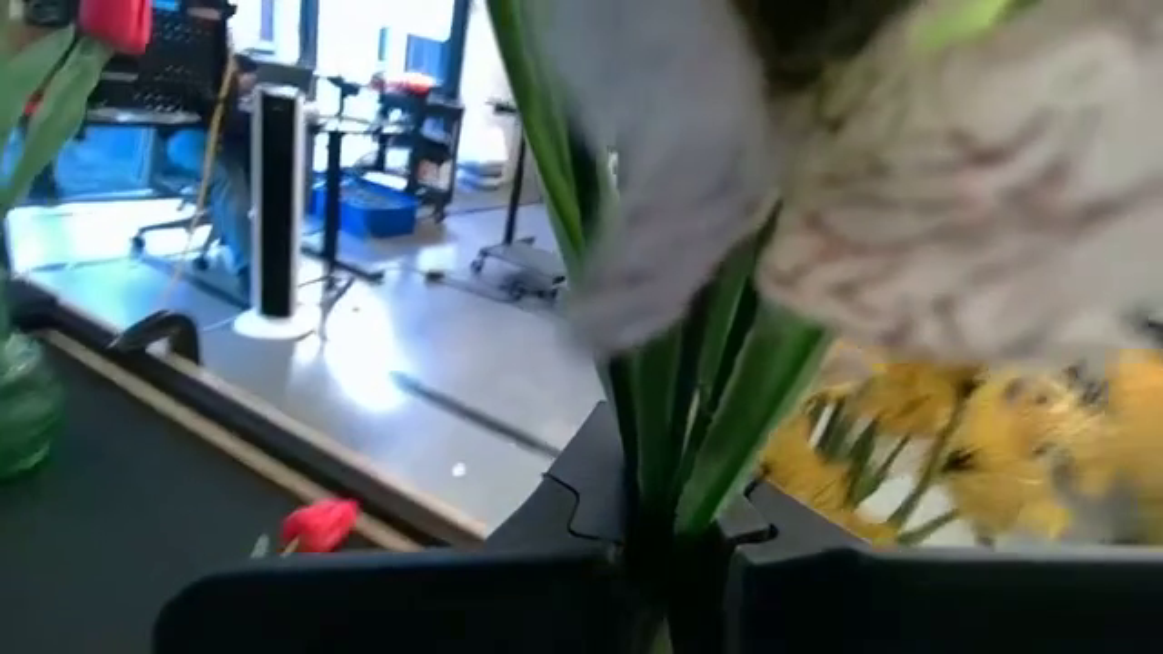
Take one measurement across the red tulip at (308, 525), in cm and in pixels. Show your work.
Physical size: about 4.3 cm
Opposite edges: (282, 525), (353, 525)
Size in the image = 353 - 282 = 71 px
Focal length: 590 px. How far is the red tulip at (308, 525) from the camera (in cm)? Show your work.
Depth = focal length * physical size / size in the image = 590 * 4.3 / 71 = 35.7 cm
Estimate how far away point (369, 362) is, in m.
2.342
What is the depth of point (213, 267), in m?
2.586
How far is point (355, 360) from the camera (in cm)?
233.0
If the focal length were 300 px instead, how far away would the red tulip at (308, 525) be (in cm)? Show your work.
Depth = focal length * physical size / size in the image = 300 * 4.3 / 71 = 18.2 cm
